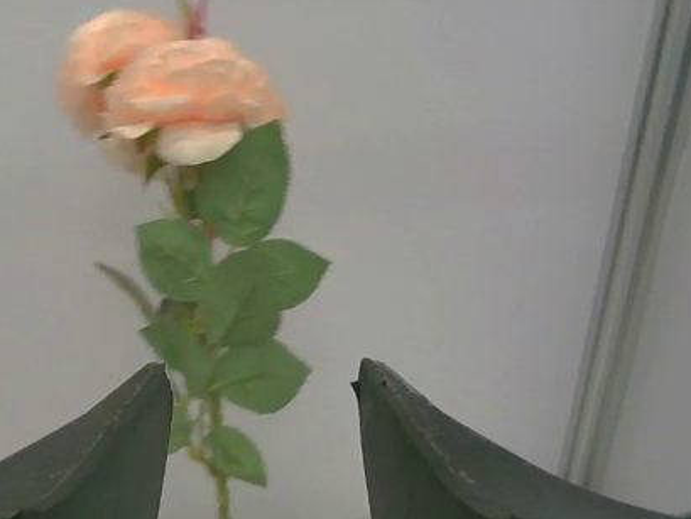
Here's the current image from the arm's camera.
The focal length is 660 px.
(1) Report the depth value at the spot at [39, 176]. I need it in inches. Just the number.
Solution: 19.2
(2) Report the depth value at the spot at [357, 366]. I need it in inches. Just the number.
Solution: 24.5
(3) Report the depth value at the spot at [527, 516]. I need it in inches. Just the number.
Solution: 2.7
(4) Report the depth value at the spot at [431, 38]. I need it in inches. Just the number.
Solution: 20.7
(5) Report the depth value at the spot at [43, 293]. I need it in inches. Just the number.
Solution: 20.5
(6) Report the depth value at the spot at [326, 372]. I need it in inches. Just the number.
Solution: 24.3
